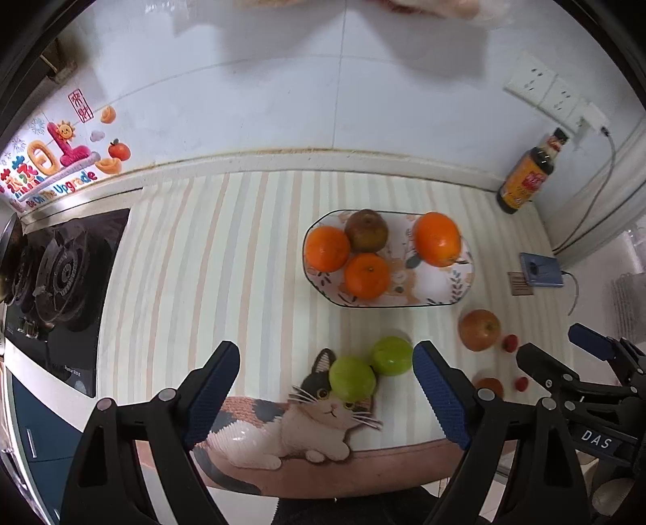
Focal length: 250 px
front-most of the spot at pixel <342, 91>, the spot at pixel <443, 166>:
The spot at pixel <342, 91>
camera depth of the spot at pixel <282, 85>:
28.2 cm
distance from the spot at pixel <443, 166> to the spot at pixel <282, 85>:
33.8 cm
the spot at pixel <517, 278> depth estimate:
38.5 cm
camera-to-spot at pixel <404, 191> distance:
43.9 cm
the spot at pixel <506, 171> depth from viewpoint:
41.2 cm
